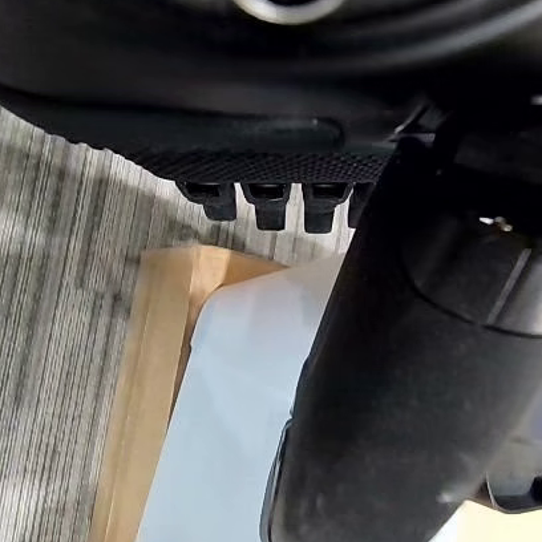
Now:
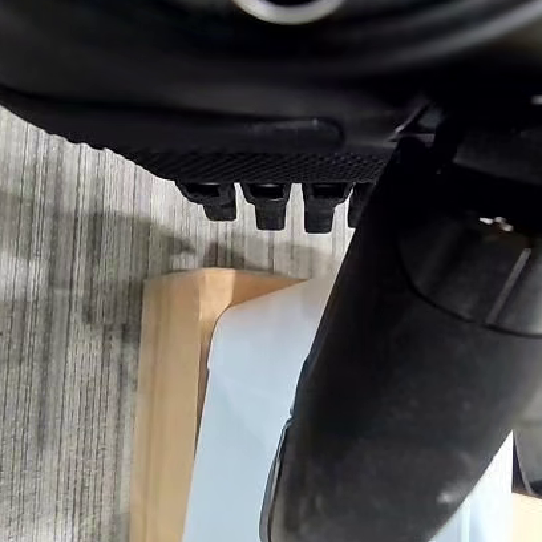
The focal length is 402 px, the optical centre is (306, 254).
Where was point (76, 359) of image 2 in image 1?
[63, 322]
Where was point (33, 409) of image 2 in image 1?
[14, 367]
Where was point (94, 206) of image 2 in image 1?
[101, 171]
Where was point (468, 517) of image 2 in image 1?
hidden
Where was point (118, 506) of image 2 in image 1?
[88, 475]
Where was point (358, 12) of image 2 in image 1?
on the gripper
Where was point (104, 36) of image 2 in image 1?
on the gripper
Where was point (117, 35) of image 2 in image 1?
on the gripper
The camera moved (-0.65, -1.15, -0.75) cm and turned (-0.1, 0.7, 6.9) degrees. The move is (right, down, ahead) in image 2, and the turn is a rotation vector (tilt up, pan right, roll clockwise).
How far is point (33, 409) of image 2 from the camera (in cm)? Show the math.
Match in image 1: (14, 367)
Lens distortion: small
Without the rotation = (14, 367) rotated by (0.1, -0.7, -6.9) degrees = (22, 402)
Parallax in x = 22 − 33 = -11 px
Pixels from centre = 22 − 306 = -284 px
Depth = (focal length × move right − pixels from centre × move ahead) ÷ parallax = (402 × (-0.65) − (-284) × (-0.75)) ÷ (-11) = (-261.3 − 213) ÷ (-11) = -474.3 ÷ (-11) = 43.1 cm
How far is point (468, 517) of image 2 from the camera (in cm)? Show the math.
Match in image 1: hidden, so can't triangulate
Depth by eye ≈ 14.9 cm
